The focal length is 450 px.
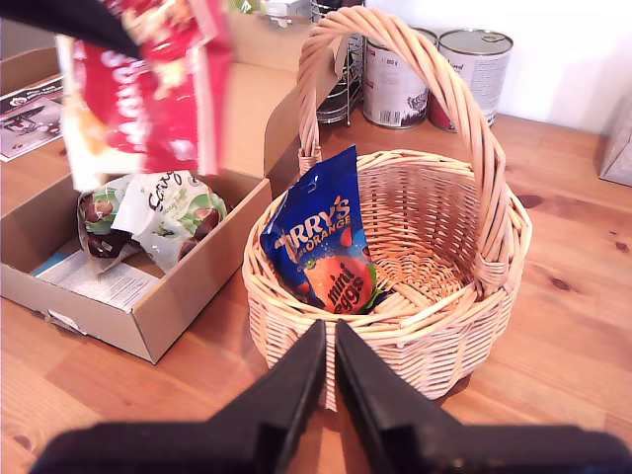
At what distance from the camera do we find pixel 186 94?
247 mm

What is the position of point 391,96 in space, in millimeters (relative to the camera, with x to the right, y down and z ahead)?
(99, -205, 642)

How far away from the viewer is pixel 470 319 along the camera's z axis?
26.1 centimetres

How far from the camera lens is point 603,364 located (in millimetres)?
367

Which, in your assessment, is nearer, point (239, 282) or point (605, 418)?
point (605, 418)

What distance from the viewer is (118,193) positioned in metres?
0.446

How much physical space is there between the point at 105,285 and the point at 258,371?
184 millimetres

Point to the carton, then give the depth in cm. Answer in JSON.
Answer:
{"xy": [173, 301], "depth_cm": 36.8}

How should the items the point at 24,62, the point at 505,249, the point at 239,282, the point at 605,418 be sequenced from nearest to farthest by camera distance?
the point at 505,249
the point at 605,418
the point at 239,282
the point at 24,62

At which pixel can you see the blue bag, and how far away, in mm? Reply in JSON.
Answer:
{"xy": [325, 242], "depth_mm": 347}

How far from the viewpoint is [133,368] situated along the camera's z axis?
0.368 metres

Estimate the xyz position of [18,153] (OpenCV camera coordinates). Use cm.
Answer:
(-42.8, -12.1, 63.1)

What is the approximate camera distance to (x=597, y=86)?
0.620 m

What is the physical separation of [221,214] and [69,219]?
0.167 m

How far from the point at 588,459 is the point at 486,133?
0.623 feet

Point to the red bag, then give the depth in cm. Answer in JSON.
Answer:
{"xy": [139, 83], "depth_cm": 25.3}

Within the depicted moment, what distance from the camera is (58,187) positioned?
0.458m

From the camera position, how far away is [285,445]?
2.80 inches

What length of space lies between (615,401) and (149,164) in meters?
0.375

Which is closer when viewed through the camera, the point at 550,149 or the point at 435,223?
the point at 435,223
